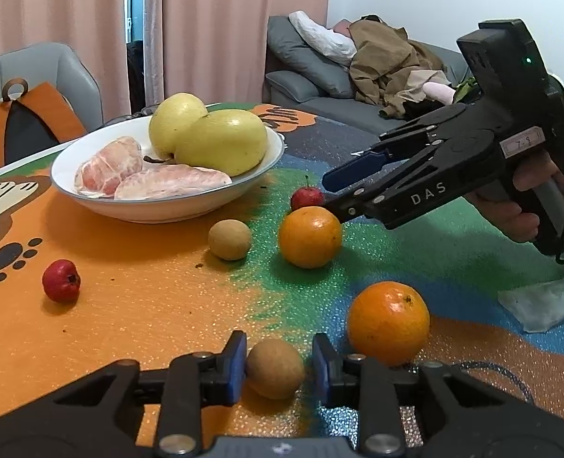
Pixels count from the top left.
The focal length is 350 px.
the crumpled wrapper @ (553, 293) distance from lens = 212 millimetres
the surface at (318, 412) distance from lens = 138 millimetres
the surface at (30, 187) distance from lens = 300 millimetres
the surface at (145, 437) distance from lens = 120 millimetres
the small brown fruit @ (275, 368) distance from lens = 132 millimetres
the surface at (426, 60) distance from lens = 1897 millimetres
